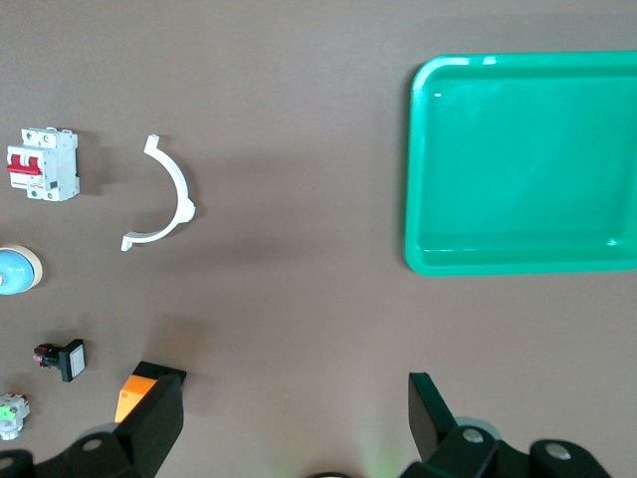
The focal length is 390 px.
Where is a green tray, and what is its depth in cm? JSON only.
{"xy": [523, 178], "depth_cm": 49.3}
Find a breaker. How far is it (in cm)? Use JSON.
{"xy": [43, 164], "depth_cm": 41.0}
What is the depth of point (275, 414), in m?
0.602
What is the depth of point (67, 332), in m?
0.546
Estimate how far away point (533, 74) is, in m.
0.446
